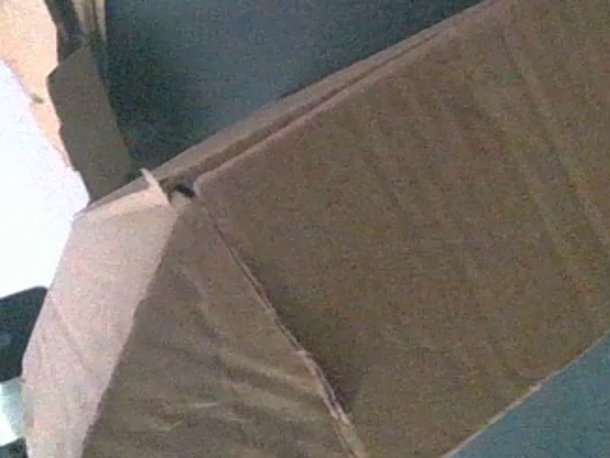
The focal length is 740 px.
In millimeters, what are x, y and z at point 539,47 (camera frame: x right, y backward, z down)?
(33, -106, -26)

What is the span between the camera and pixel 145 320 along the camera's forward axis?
0.086m

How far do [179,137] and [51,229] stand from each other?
419mm

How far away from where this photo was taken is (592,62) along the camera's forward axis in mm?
109

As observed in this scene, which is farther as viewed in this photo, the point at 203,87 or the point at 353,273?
the point at 203,87

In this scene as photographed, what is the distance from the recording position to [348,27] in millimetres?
215

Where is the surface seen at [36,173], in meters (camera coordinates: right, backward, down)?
(-0.304, -0.812, -0.063)

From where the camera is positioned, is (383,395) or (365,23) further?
(365,23)

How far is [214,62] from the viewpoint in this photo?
320mm

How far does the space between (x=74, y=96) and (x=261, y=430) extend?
0.354m

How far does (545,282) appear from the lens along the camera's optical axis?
0.106m

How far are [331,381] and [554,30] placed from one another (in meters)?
0.059

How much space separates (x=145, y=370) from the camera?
8.6 cm

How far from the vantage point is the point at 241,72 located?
302 mm

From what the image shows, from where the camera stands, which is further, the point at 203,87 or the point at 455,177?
the point at 203,87

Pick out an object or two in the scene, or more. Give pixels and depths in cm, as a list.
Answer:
- box [492,192]: 10.3 cm

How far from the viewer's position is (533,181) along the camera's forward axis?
0.105m

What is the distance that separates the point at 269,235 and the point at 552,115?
1.81 inches
